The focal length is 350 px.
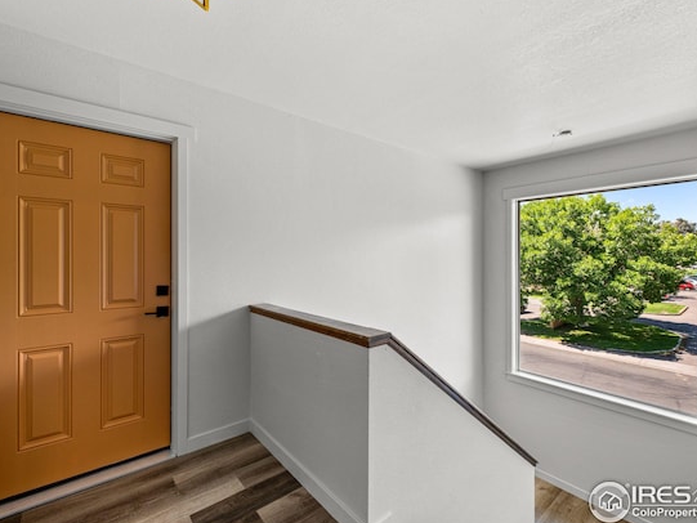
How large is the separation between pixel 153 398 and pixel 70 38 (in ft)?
6.19

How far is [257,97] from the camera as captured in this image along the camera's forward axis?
223 cm

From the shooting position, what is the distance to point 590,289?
3631mm

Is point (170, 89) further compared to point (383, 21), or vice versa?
point (170, 89)

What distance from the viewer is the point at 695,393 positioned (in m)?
3.01

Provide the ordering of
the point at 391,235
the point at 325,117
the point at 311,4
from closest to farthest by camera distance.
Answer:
1. the point at 311,4
2. the point at 325,117
3. the point at 391,235

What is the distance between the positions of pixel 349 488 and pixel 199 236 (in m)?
1.53

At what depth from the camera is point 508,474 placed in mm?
2204

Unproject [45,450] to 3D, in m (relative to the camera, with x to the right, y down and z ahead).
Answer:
(-1.46, 0.91, 1.64)

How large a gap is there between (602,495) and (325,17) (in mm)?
4430

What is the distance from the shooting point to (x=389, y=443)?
146 cm

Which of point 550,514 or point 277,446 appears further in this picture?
point 550,514

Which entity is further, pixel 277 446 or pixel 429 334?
pixel 429 334

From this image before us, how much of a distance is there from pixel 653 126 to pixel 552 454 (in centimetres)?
313

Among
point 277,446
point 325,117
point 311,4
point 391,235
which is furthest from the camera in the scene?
point 391,235

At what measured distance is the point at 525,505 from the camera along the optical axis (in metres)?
2.39

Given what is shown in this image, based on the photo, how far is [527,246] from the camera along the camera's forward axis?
157 inches

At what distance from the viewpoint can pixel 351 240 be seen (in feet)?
9.47

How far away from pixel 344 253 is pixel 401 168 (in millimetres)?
1064

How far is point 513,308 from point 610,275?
0.94 m

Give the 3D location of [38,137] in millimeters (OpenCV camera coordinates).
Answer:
(-1478, -592, 1599)

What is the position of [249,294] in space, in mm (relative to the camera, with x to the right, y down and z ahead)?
(-651, 212, 2261)

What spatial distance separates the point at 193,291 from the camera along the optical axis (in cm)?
202
